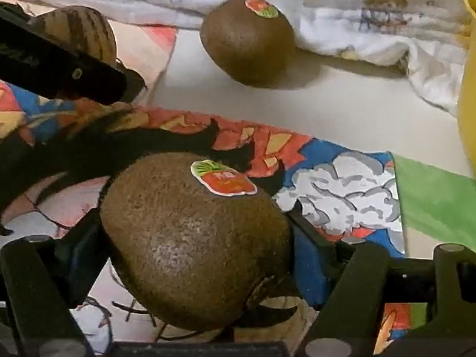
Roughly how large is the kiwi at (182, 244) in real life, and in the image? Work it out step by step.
Actual size ≈ 4.6 cm
Opposite edges: (131, 293), (250, 181)
Size in the image = √((250 − 131)² + (293 − 181)²) = 163 px
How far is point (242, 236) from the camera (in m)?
0.114
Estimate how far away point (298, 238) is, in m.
0.120
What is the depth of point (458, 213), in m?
0.217
